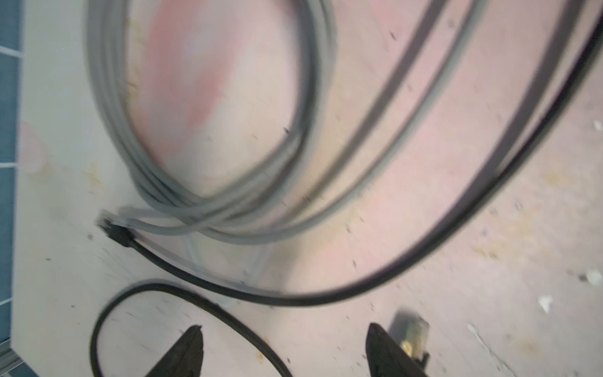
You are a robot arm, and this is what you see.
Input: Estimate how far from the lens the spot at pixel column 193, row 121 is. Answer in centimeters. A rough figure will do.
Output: 17 cm
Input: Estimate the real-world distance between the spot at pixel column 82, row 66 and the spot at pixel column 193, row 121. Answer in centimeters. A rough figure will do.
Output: 12 cm
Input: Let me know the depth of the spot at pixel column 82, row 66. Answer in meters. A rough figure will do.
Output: 0.19 m
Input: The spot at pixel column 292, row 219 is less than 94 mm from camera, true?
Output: nope
